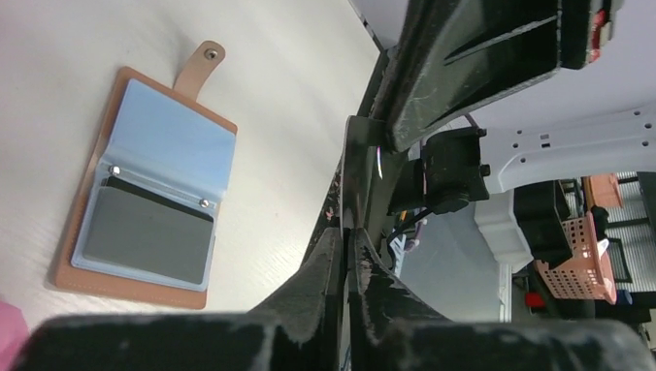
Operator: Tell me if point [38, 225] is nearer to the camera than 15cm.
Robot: Nope.
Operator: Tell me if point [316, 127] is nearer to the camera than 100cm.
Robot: Yep.
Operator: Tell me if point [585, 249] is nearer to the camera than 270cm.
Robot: Yep.
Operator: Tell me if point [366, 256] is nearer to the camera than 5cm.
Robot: Nope.
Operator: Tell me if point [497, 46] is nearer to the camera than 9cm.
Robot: Nope.
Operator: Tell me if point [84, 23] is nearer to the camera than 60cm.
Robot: Yep.
